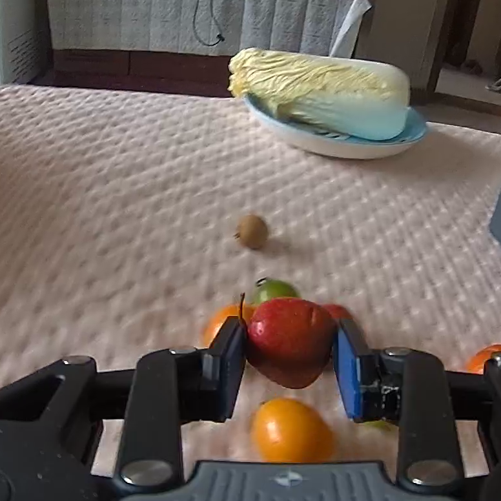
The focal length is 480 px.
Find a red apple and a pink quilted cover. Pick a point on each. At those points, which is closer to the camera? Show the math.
Red apple: at (291, 337), depth ~ 13.7 cm
Pink quilted cover: at (66, 212), depth ~ 33.2 cm
Comparison: 13.7 < 33.2
Closer to the camera: red apple
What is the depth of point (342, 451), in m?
0.207
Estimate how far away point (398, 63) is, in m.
2.189
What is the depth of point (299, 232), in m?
0.360
